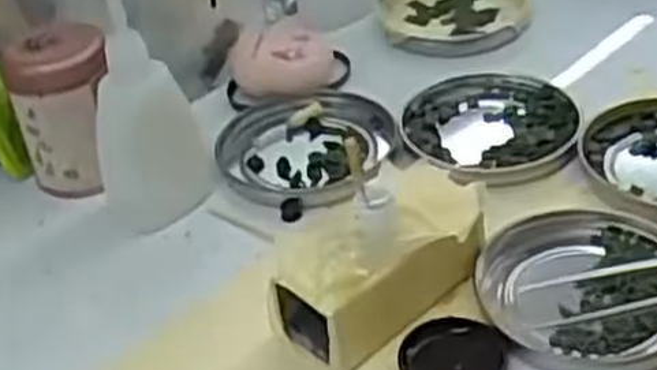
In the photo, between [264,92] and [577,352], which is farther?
[264,92]

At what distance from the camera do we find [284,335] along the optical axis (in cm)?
35.4

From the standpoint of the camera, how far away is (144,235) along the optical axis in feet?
1.35

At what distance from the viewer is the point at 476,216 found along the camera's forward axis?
35.1 cm

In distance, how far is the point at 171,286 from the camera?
1.271 ft

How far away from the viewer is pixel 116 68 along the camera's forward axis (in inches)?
15.32

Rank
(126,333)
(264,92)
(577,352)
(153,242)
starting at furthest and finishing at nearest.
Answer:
(264,92)
(153,242)
(126,333)
(577,352)

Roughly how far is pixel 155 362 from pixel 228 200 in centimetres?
9.3

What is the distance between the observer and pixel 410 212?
0.35 meters

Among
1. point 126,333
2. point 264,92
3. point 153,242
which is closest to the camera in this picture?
point 126,333

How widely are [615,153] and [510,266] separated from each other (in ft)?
0.26

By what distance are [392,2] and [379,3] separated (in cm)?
1.3

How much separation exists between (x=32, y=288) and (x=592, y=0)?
1.082ft

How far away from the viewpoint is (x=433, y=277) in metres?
0.35

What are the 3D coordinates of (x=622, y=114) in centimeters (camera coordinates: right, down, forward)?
(12.9, -3.1, 43.8)

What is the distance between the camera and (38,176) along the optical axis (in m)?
0.44

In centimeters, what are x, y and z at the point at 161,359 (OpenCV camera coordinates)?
(-5.9, 6.2, 35.7)

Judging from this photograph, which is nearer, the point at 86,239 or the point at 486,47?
the point at 86,239

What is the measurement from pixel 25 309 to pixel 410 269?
0.15 metres

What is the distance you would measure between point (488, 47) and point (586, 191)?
12.8cm

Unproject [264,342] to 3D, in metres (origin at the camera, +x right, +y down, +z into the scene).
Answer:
(-0.023, 0.056, 0.356)

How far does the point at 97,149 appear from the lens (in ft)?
1.37

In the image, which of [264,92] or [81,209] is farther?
[264,92]
